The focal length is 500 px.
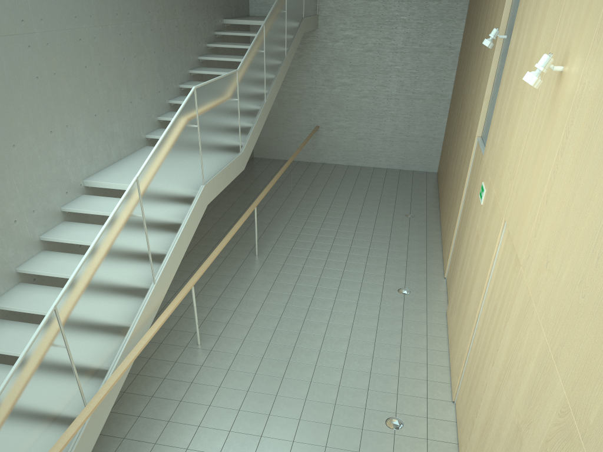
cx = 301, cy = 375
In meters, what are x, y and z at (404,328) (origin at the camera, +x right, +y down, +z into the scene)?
(1.36, -0.63, 6.60)

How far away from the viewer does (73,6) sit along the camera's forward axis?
5.53 m

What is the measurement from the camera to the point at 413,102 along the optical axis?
1157cm

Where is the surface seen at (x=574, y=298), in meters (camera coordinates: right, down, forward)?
(1.31, -0.37, 2.40)

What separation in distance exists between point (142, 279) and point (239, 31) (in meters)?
7.59

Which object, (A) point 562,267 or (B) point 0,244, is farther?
(B) point 0,244

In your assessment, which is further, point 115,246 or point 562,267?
point 115,246

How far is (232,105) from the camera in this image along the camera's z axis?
6490 millimetres

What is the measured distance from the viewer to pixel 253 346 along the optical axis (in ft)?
20.2

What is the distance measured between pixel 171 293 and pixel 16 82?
9.80 ft

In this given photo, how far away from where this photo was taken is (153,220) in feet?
15.7

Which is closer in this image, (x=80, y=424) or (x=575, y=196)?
(x=575, y=196)

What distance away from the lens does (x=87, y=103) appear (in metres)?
6.00

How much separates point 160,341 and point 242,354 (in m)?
1.06

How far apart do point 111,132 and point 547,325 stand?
6163mm

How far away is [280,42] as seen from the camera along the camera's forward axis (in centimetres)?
831

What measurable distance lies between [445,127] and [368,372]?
8702 mm

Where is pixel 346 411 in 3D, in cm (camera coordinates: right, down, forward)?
(47, 38, 526)

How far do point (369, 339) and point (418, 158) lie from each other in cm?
790

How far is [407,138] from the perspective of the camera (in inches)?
474

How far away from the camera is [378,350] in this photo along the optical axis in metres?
6.17

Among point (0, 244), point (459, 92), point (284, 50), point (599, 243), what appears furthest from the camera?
point (459, 92)

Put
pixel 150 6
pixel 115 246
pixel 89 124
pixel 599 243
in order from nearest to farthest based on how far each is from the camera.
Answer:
pixel 599 243
pixel 115 246
pixel 89 124
pixel 150 6
